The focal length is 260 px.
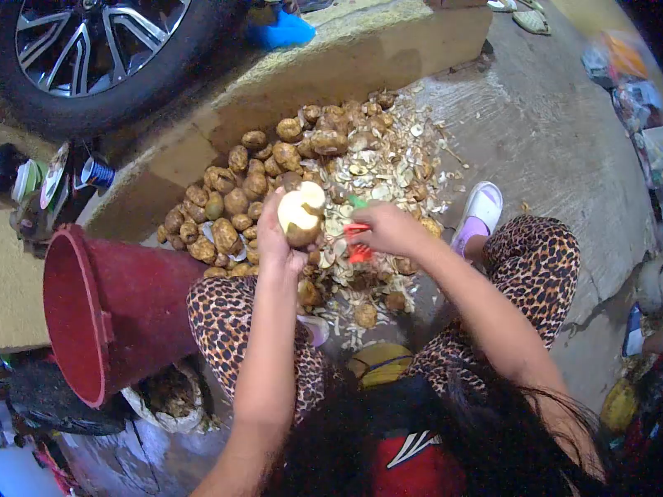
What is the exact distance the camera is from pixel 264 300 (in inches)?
11.69

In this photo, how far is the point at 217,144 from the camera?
0.648 m

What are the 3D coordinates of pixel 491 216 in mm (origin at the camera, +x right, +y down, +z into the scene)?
(452, -89, 614)

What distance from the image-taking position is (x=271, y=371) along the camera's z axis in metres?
0.282

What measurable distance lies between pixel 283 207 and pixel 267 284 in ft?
0.315

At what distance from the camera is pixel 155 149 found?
0.521 meters

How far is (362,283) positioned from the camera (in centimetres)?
71.0

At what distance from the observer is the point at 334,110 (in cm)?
66.9

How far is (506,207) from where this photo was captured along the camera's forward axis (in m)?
0.655

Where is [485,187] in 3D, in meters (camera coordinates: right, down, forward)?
(0.445, -0.172, 0.625)

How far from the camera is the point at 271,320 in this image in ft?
0.962

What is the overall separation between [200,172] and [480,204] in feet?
2.813

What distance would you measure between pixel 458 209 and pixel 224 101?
2.311 feet

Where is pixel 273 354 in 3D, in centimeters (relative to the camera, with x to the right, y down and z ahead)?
(-6.9, 12.9, 28.8)

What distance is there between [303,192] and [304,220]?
3.4cm

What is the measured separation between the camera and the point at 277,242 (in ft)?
1.004
